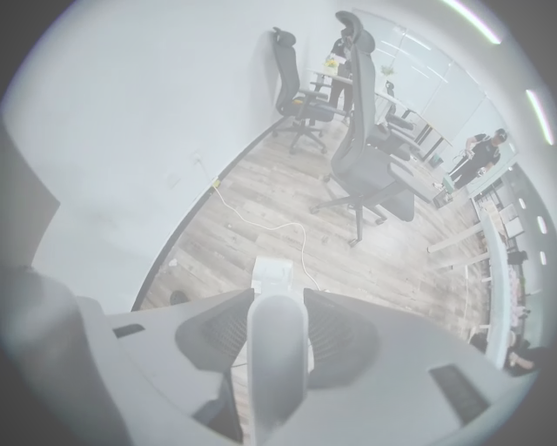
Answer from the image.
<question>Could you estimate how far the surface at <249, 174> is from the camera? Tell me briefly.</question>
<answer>Roughly 43.9 inches.</answer>
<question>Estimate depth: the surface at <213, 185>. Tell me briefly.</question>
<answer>Roughly 38.7 inches from the viewpoint.</answer>
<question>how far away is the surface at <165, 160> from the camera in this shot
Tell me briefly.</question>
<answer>The surface at <165, 160> sits about 21.3 inches away.</answer>
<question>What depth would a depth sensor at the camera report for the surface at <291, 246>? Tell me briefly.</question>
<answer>About 34.5 inches.</answer>
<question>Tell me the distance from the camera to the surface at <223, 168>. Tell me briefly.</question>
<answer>The camera is 40.0 inches from the surface at <223, 168>.</answer>
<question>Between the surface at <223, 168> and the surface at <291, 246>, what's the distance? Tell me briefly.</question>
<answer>About 33.3 inches.</answer>
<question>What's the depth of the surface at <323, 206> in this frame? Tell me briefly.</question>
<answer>Estimated at 36.3 inches.</answer>
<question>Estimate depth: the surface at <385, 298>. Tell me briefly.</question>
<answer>Looks like 29.4 inches.</answer>
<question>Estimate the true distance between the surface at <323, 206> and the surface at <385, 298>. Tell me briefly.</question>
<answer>Around 33.9 inches.</answer>
